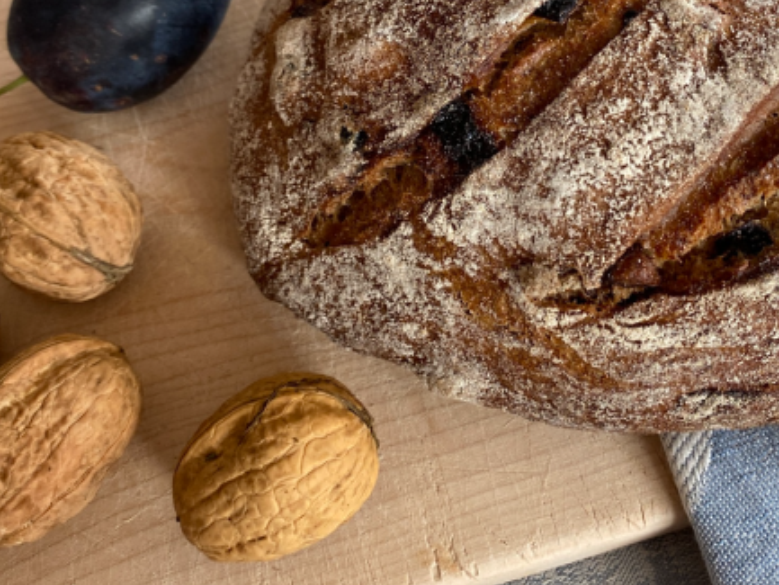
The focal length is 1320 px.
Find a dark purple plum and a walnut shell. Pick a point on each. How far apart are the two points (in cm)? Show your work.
Dark purple plum: pixel (125, 0), depth ≈ 26.0 cm
Walnut shell: pixel (276, 468), depth ≈ 22.7 cm
Offset in the image plane ≈ 9.0 cm
Depth offset = 26.0 - 22.7 = 3.3 cm
Distance = sqrt(offset in the image plane^2 + depth offset^2) = sqrt(9.0^2 + 3.3^2) = 9.6 cm
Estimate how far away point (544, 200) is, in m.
0.22
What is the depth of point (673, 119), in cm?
21.9
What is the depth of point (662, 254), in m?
0.22
